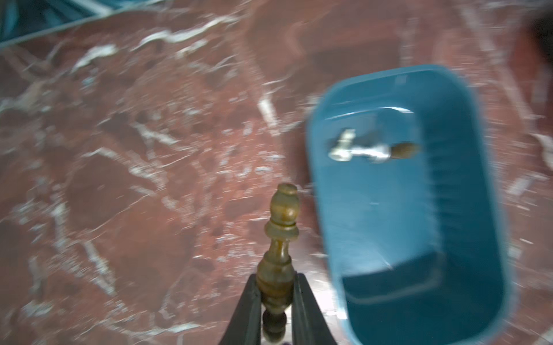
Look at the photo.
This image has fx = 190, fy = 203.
Query: Is point (435, 322) less than 0.42 meters away from where the picture was taken? Reply YES or NO.
Result: YES.
Query: Depth of point (277, 311) from the viewer?
Result: 0.079 meters.
Query: Report the point-to-point distance between point (478, 118) and point (428, 172).
Result: 0.071 meters.
Query: How far back from the lens is point (296, 204)?
Result: 0.080 meters.
